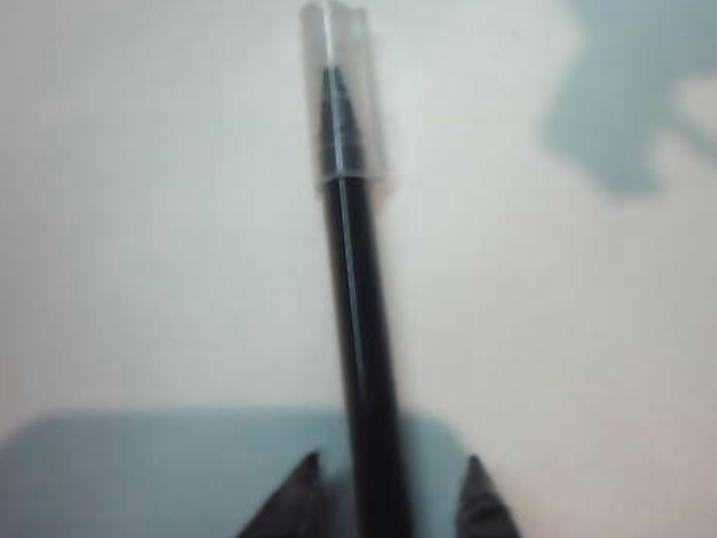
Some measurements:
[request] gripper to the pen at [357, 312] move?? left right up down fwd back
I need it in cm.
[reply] left by 0.7 centimeters, then up by 1.1 centimeters, then forward by 2.3 centimeters
